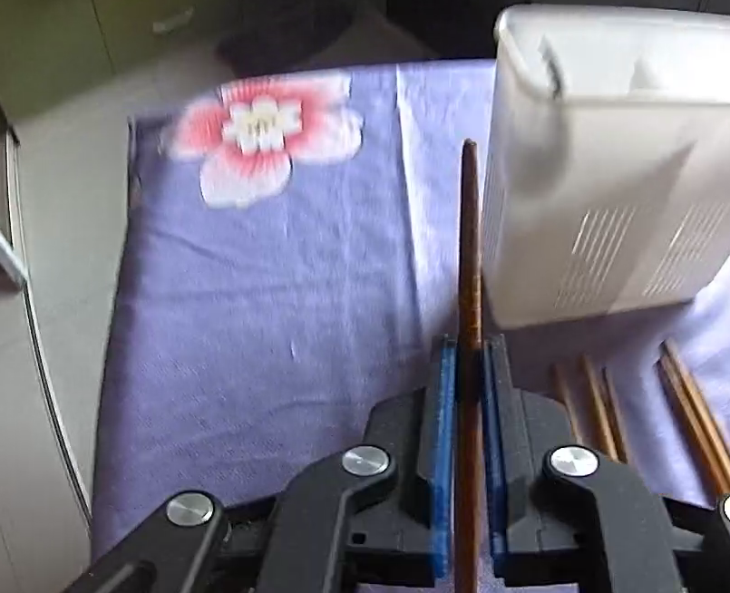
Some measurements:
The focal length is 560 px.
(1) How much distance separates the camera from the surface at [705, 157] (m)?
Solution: roughly 0.191 m
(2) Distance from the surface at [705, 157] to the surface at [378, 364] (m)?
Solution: roughly 0.190 m
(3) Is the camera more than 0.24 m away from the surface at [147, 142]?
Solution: yes
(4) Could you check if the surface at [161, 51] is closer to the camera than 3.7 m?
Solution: yes
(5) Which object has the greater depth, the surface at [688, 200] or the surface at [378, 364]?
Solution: the surface at [378, 364]
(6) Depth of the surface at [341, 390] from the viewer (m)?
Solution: roughly 0.289 m
